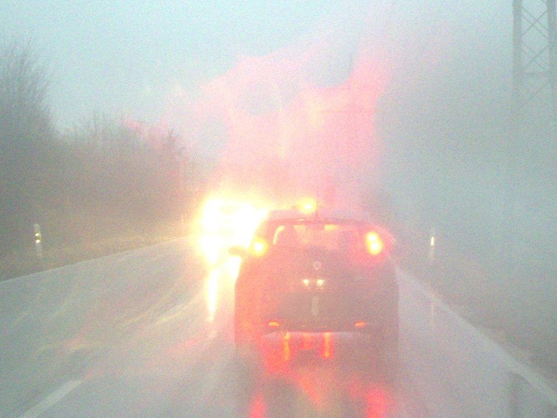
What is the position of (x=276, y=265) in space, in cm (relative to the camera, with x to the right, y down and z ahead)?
(-2, 53, 1763)

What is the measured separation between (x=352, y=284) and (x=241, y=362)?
1275 millimetres

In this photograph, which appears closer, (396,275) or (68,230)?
(396,275)

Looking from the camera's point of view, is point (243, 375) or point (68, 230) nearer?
point (243, 375)

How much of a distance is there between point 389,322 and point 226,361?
1.58 m

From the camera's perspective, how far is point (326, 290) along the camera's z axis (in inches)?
691

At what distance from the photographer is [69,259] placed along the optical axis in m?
45.0

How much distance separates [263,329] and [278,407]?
0.75m

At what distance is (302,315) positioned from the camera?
17.6 meters

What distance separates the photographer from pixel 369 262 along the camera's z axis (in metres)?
17.5

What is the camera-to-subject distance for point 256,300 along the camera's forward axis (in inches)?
691

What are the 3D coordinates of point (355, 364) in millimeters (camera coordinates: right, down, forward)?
(729, 1453, 17490)

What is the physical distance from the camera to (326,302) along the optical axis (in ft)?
57.6

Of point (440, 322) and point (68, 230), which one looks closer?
point (440, 322)

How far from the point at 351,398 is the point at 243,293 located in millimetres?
1427

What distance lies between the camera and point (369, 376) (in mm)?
17505

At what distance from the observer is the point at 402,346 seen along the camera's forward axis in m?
17.5

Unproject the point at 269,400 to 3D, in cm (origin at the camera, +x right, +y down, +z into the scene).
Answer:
(-9, 178, 1736)

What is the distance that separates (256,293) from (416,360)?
5.39ft

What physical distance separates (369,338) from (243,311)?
4.02ft

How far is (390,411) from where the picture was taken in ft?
57.6
